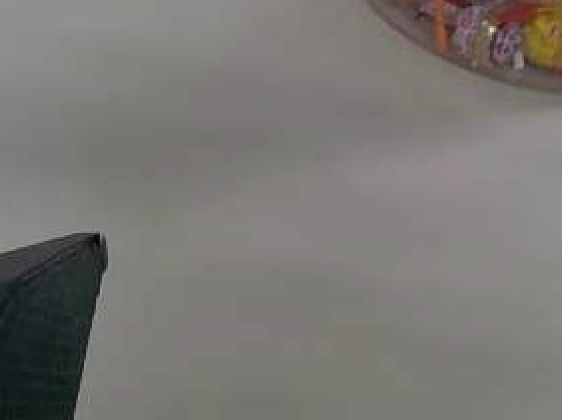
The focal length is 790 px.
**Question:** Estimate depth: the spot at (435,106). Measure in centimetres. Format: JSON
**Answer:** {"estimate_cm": 25.5}

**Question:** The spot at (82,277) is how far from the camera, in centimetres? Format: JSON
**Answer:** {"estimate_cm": 9.4}

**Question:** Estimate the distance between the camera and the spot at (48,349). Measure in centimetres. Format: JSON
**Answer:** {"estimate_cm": 8.3}

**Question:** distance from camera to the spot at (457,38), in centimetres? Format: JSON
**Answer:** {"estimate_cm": 27.3}

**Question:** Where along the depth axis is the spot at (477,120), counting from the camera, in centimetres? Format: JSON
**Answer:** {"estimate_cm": 25.4}

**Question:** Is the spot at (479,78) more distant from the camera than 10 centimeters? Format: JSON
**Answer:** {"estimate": true}

